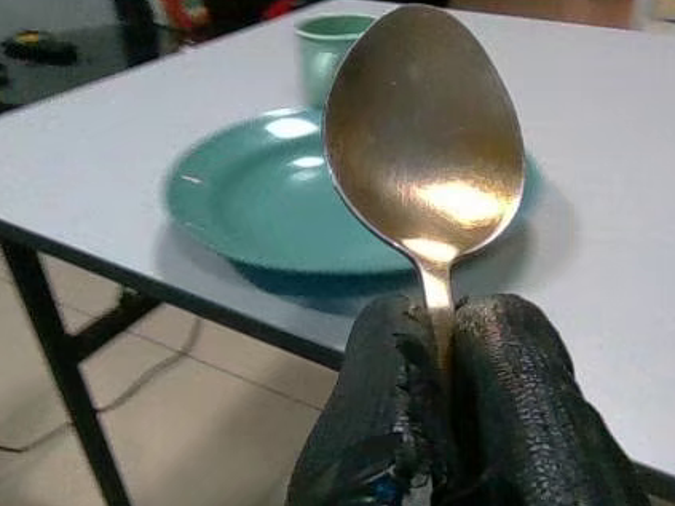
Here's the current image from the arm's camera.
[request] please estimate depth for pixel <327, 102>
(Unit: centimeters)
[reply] Around 13.1cm.
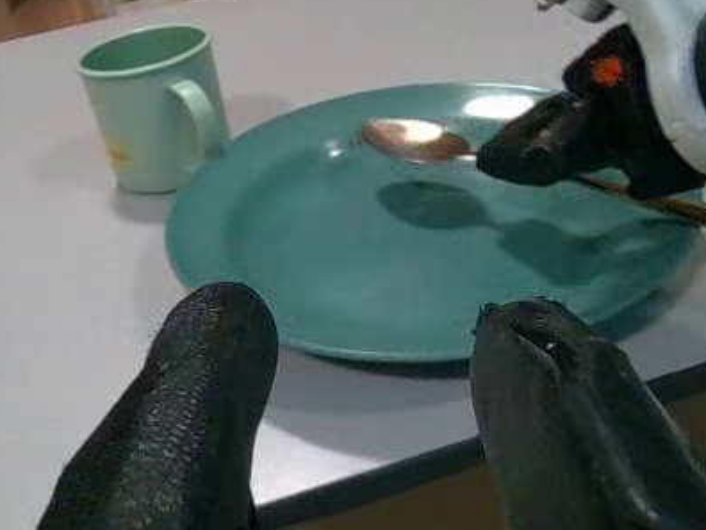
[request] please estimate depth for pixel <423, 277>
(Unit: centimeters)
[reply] Around 32.4cm.
